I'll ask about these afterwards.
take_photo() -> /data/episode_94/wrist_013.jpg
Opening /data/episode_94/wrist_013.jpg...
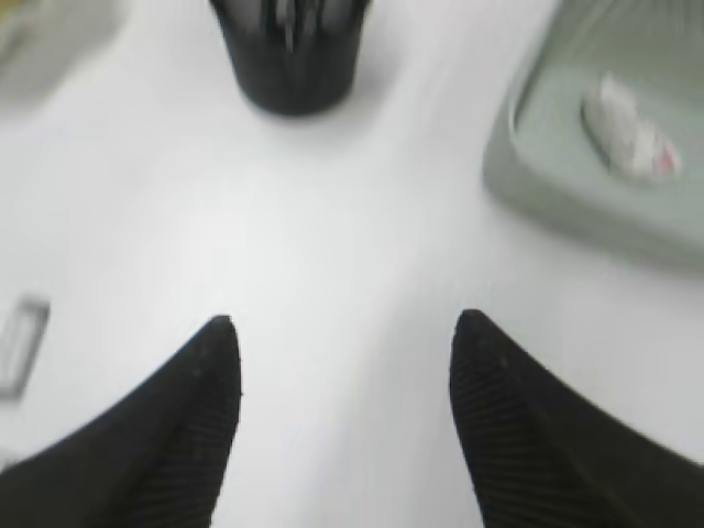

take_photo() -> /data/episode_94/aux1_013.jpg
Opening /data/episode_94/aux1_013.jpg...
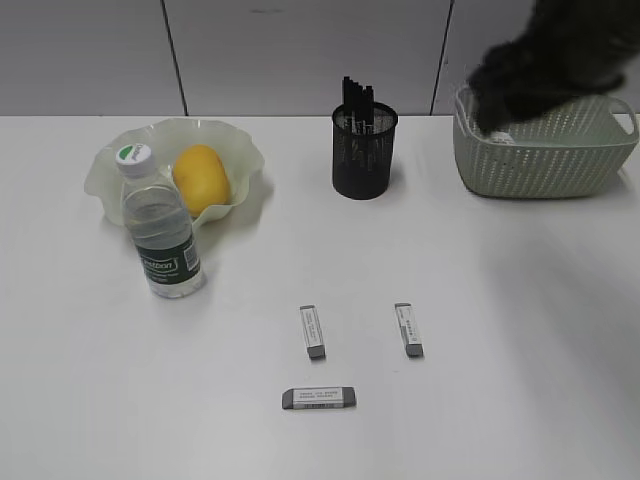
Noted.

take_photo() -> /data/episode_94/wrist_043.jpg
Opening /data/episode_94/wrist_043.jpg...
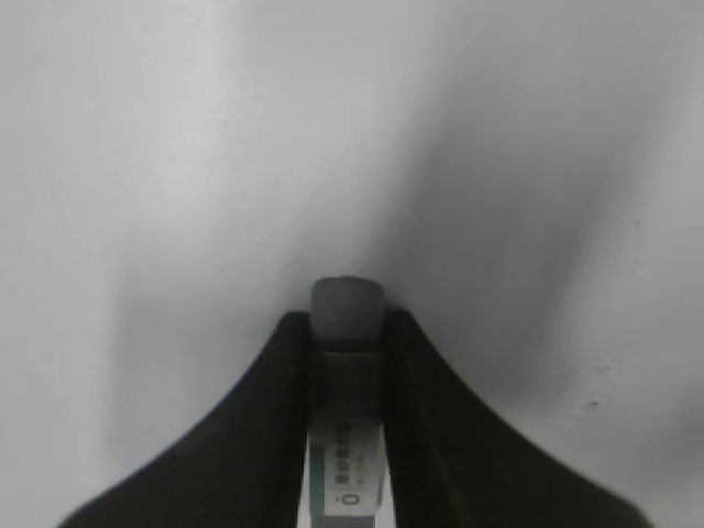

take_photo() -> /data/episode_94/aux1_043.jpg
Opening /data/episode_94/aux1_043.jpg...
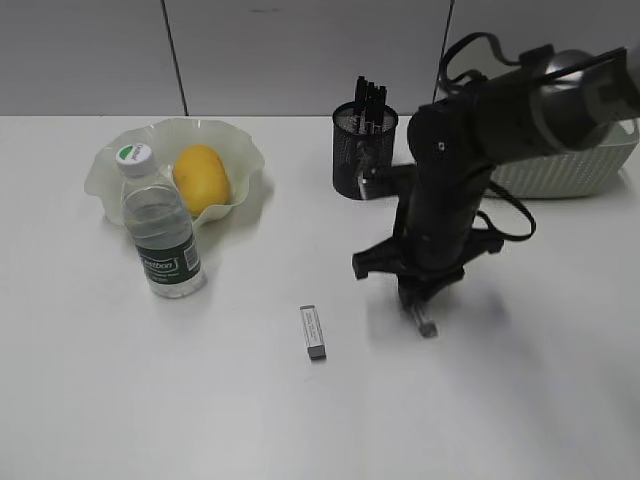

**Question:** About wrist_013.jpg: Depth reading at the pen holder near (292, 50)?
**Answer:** About 26.6 centimetres from the camera.

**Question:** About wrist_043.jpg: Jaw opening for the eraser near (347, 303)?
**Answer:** Roughly 1.5 centimetres.

